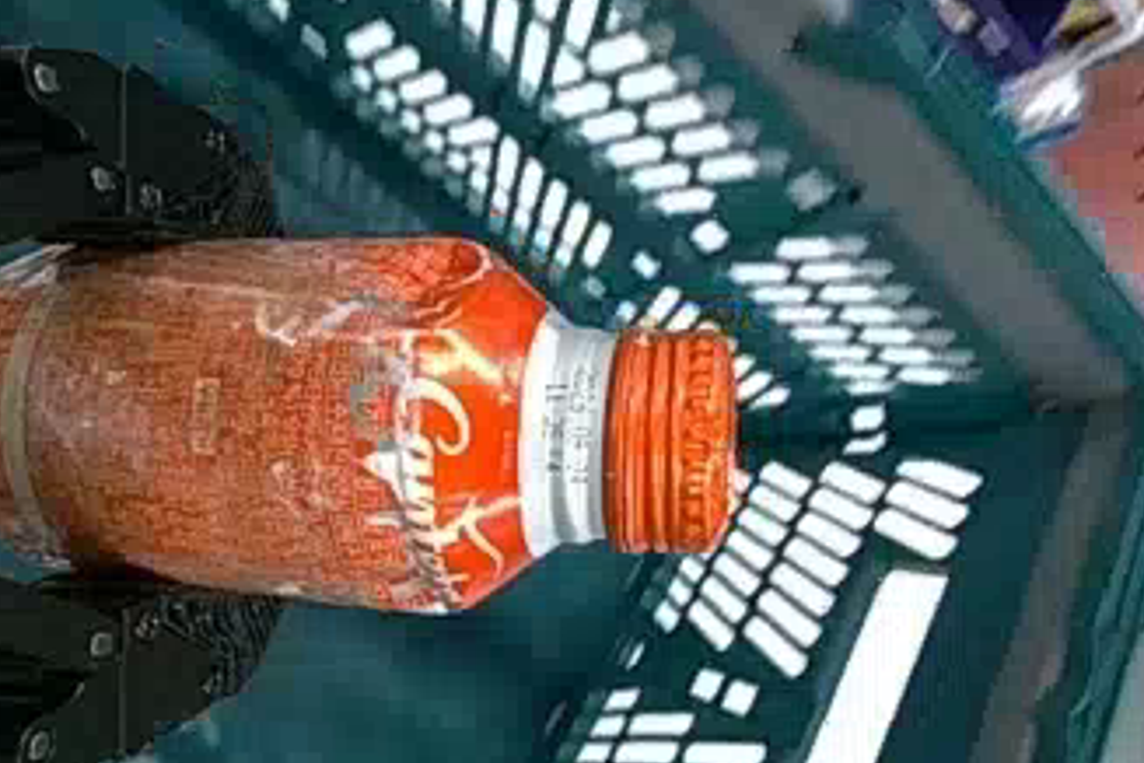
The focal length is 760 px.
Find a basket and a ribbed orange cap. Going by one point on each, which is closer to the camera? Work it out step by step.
Basket: at (732, 159), depth ≈ 25.6 cm
Ribbed orange cap: at (669, 414), depth ≈ 12.9 cm
Comparison: 12.9 < 25.6
Closer: ribbed orange cap
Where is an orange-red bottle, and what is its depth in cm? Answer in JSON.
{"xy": [316, 421], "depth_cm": 12.9}
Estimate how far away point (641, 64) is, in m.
0.24
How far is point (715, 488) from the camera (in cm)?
13.0
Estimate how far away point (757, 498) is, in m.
0.38
